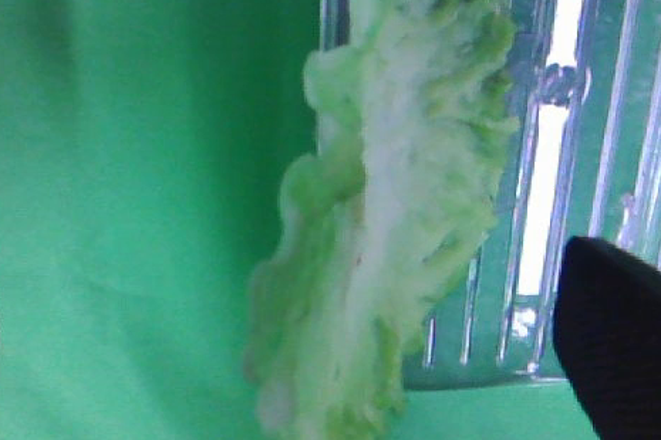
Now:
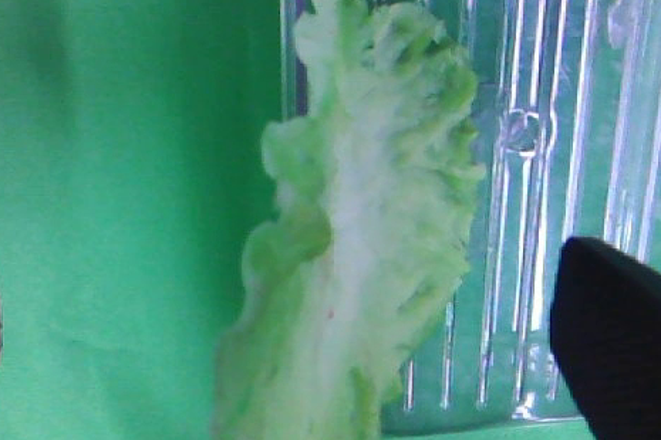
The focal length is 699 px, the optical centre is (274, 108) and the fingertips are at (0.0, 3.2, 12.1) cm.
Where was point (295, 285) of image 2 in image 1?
[328, 226]
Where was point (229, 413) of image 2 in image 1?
[263, 351]
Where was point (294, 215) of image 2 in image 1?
[332, 151]
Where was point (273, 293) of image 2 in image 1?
[308, 230]
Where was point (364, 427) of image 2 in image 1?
[387, 378]
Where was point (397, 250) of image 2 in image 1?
[424, 201]
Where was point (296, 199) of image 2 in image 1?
[335, 134]
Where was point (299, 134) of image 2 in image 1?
[341, 61]
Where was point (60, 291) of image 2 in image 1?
[83, 235]
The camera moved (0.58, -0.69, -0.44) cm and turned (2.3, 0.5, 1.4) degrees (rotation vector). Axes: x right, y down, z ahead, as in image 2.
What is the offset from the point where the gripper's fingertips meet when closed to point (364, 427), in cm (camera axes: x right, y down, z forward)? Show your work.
Match in image 1: (387, 378)
Lens distortion: small
Corrected for the turn = (387, 378) rotated by (-2.3, -0.5, -1.4) degrees = (390, 408)
Parallax in x = 390 - 364 = 26 px
Pixels from centre = 390 - 274 = 116 px
Depth = (focal length · move right - pixels from centre · move ahead) / parallax = (699 · 0.58 - 116 · (-0.44)) / 26 = (405.42 - (-51.04)) / 26 = 456.46 / 26 = 17.6 cm
Right of the camera = (x - centre x) · depth / focal length = (364 - 274) · 17.6 / 699 = 2.3 cm
Down from the camera = (y - centre y) · depth / focal length = (427 - 108) · 17.6 / 699 = 8.0 cm
From the fingertips = (right, down, depth) - fingertips = (2.3, 8.0, 17.6) - (0.0, 3.2, 12.1) = (2.3, 4.8, 5.5) cm
Between the fingers? no
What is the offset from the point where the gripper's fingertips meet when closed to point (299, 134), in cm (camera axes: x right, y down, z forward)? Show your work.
Match in image 1: (341, 61)
Lens distortion: small
Corrected for the turn = (341, 61) rotated by (-2.3, -0.5, -1.4) degrees = (334, 88)
Parallax in y = 88 - 134 = -46 px
Pixels from centre = 88 - 108 = -20 px
Depth = (focal length · move down - pixels from centre · move ahead) / parallax = (699 · (-0.69) - (-20) · (-0.44)) / (-46) = (-482.31 - 8.8) / (-46) = -491.11 / (-46) = 10.7 cm
Right of the camera = (x - centre x) · depth / focal length = (299 - 274) · 10.7 / 699 = 0.4 cm
Down from the camera = (y - centre y) · depth / focal length = (134 - 108) · 10.7 / 699 = 0.4 cm
From the fingertips = (right, down, depth) - fingertips = (0.4, 0.4, 10.7) - (0.0, 3.2, 12.1) = (0.4, -2.8, -1.4) cm
Between the fingers? no
